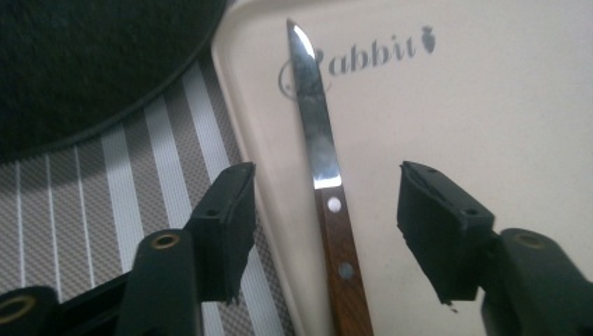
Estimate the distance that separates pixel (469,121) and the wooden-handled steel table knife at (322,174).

around 0.089 meters

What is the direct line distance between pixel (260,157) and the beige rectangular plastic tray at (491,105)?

around 0.131 meters

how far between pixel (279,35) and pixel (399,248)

around 0.133 meters

